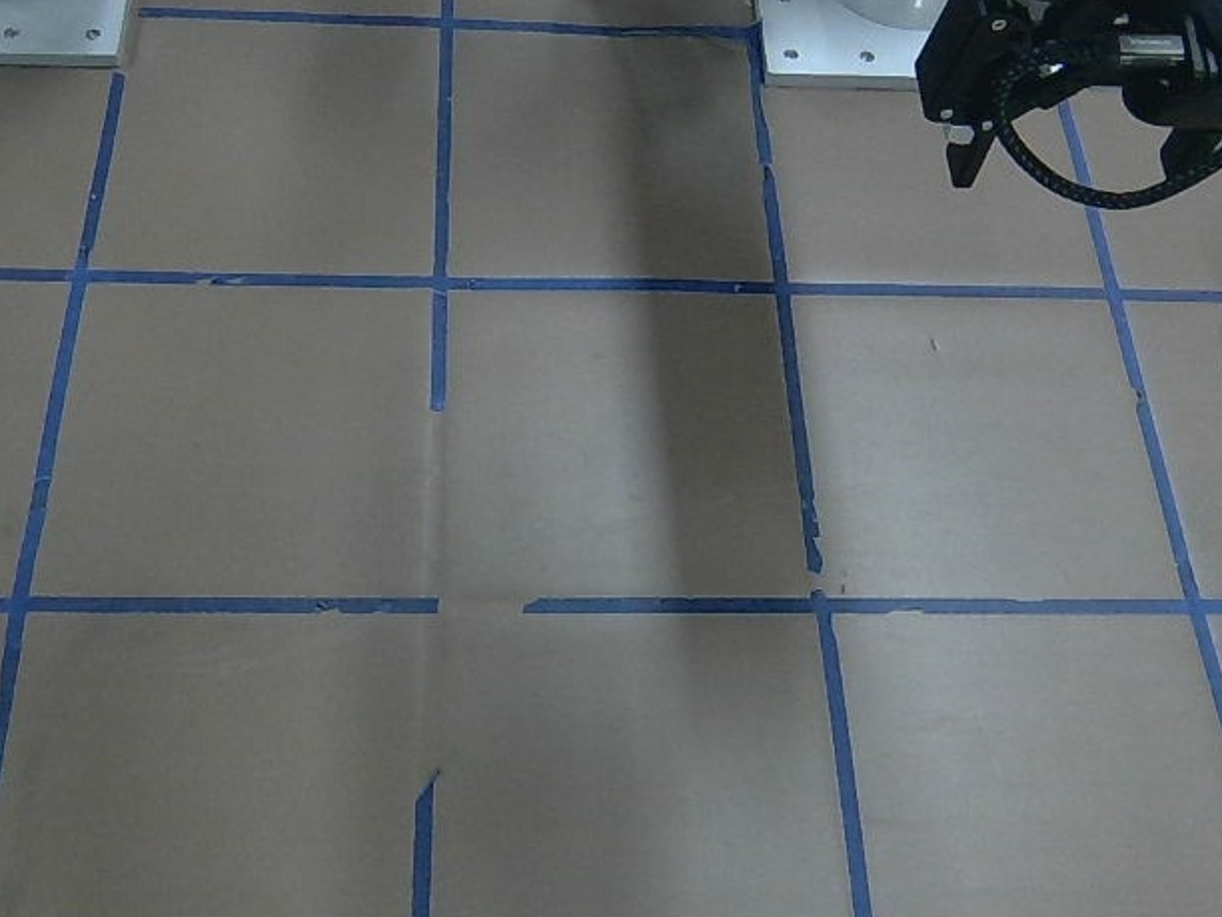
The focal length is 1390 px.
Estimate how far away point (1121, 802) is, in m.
0.810
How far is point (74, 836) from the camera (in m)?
0.775
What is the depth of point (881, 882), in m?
0.783
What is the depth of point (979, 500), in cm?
90.5
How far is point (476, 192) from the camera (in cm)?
100.6
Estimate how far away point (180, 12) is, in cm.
108.8
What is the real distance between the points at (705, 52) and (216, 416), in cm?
47.6
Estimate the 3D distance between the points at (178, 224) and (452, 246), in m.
0.195
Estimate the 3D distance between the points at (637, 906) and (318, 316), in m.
0.435
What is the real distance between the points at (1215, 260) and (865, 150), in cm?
26.2
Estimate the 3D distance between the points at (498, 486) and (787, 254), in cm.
27.8
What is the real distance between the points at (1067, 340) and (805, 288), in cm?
18.6
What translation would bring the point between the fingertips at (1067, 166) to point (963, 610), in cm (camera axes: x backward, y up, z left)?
-28.5, -22.9, -4.2
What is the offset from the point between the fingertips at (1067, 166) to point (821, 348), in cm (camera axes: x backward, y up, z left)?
-37.3, -6.3, 2.9
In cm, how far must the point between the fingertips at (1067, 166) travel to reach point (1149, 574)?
39.8
